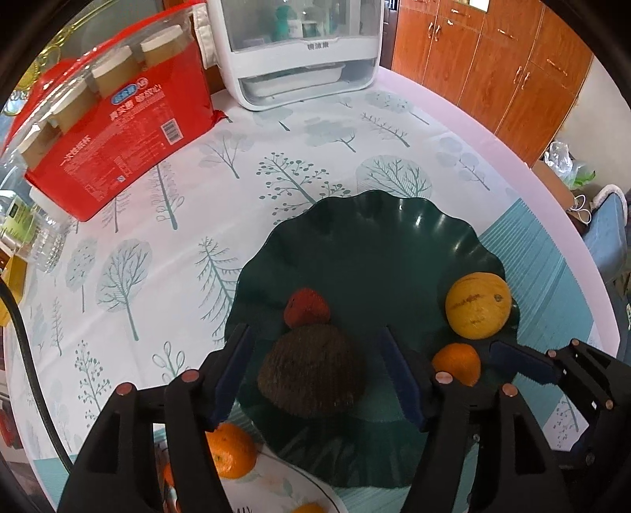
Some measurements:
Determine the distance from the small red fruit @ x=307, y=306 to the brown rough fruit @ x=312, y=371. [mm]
Between the small red fruit @ x=307, y=306 and the brown rough fruit @ x=312, y=371, the distance is 49 mm.
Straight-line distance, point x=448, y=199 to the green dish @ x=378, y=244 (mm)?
The estimated distance from the green dish @ x=378, y=244 to point x=448, y=199 is 116 mm.
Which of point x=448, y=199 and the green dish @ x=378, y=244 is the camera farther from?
Of point x=448, y=199 and the green dish @ x=378, y=244, the one farther from the camera is point x=448, y=199.
